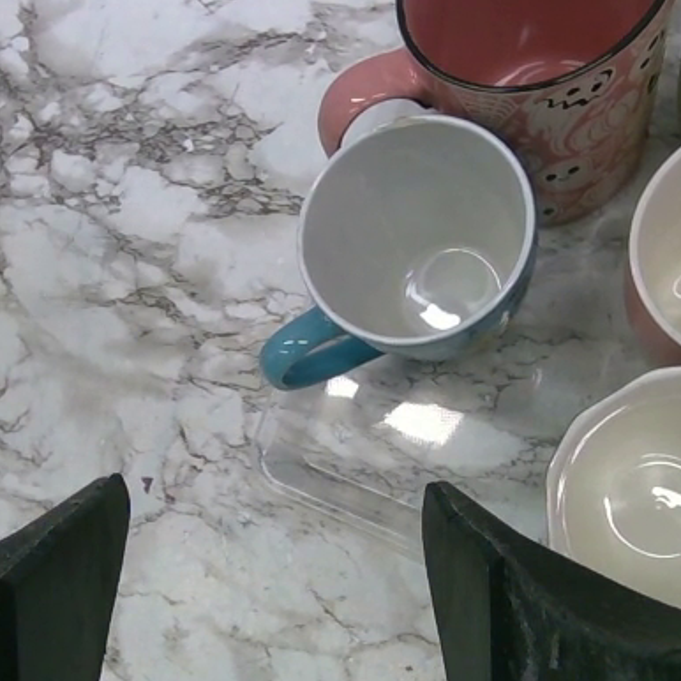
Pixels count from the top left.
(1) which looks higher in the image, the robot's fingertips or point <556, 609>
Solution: the robot's fingertips
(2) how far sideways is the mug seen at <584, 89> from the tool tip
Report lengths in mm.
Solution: 96 millimetres to the right
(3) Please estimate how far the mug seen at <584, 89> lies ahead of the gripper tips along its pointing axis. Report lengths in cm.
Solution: 13.2 centimetres
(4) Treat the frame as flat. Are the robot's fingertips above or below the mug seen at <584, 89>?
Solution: below
